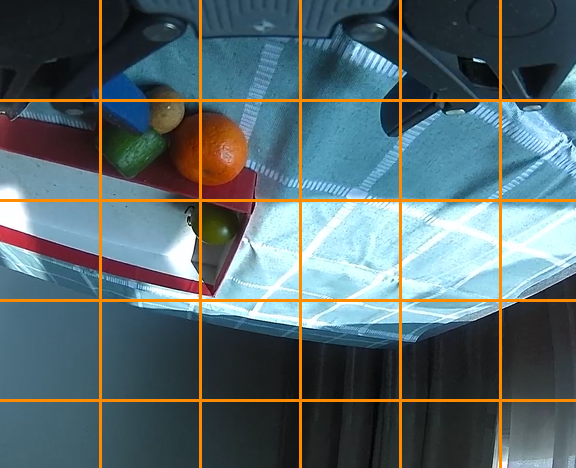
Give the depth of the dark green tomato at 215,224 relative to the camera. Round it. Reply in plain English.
It's 10 inches away.
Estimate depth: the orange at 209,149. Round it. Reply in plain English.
Looks like 7 inches.
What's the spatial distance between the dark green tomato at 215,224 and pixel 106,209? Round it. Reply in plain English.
Approximately 5 inches.
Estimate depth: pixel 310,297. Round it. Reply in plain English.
Looks like 17 inches.
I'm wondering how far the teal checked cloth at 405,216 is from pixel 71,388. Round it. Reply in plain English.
Just about 44 inches.
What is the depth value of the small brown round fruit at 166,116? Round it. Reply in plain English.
That's 7 inches.
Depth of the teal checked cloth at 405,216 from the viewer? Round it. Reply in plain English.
It's 10 inches away.
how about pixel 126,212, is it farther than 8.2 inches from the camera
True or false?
true
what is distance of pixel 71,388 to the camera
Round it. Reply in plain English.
It's roughly 35 inches from the lens.
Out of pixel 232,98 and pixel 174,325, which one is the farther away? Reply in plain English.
Pixel 174,325, it's more distant.
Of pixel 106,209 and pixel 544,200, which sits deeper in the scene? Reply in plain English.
Pixel 106,209.
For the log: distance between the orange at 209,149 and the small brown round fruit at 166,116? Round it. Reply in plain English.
About 1 inch.
